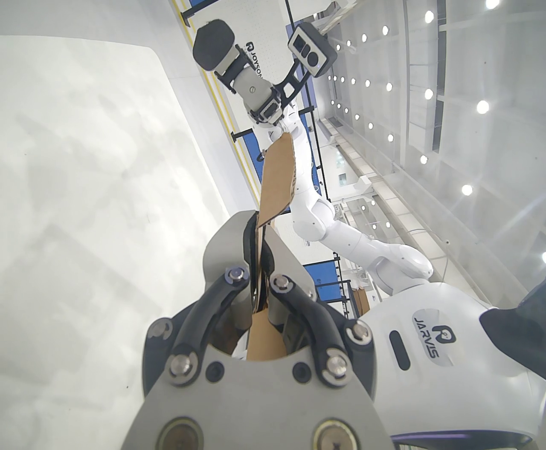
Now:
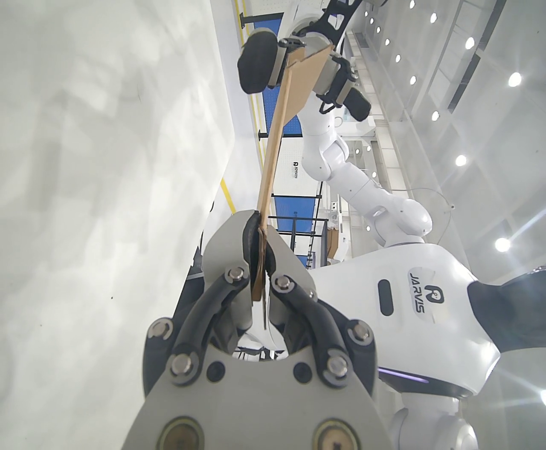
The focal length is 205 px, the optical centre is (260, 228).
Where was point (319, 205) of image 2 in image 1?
[341, 267]
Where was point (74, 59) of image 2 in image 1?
[101, 208]
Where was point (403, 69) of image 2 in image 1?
[378, 132]
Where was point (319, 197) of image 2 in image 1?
[337, 258]
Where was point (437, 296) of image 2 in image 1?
[448, 336]
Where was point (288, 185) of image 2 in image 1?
[304, 253]
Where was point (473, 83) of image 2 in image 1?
[445, 123]
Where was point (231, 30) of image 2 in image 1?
[227, 147]
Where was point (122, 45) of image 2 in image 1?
[134, 190]
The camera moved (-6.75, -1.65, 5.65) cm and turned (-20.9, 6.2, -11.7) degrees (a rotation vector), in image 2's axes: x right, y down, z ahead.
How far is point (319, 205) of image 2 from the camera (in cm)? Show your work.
In image 1: (341, 267)
Lens distortion: small
With the camera's turn undone = (341, 267) rotated by (20.9, -6.2, 11.7) degrees = (314, 205)
Shift in x = 314 − 319 = -5 px, too small to triangulate
Estimated depth ≈ 392.2 cm
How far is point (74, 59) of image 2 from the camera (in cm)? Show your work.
In image 1: (101, 208)
Lens distortion: too large to triangulate
Estimated depth ≈ 17.3 cm
